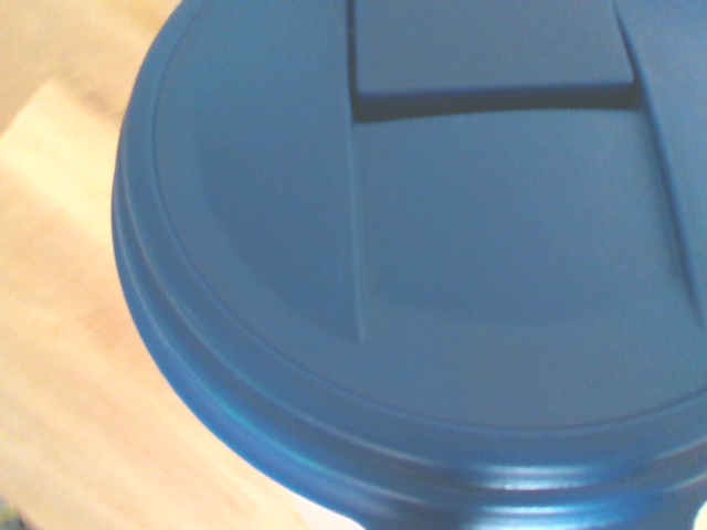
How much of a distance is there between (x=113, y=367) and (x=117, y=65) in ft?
0.49

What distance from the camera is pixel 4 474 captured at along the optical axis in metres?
0.32

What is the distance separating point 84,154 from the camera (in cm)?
32.8

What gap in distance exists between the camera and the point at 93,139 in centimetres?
33.0

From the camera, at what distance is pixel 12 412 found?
32.3 centimetres

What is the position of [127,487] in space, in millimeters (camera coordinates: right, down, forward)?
(-108, 108, 320)

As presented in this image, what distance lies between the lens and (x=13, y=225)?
32.5cm

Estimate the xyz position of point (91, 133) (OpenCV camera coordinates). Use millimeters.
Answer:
(-129, -62, 331)

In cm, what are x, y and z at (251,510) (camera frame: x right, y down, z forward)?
(-4.9, 12.0, 32.0)

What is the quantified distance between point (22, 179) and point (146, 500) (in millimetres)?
165

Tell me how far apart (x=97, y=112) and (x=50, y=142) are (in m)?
0.03

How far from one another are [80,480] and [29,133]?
0.17 meters

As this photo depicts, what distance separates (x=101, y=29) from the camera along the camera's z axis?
1.110ft

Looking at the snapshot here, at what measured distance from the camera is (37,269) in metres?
0.33

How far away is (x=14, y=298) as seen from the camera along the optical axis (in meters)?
0.32

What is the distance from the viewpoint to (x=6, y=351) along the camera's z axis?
0.32 meters

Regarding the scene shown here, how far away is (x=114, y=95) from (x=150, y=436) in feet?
0.55

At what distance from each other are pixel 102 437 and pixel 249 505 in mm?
77
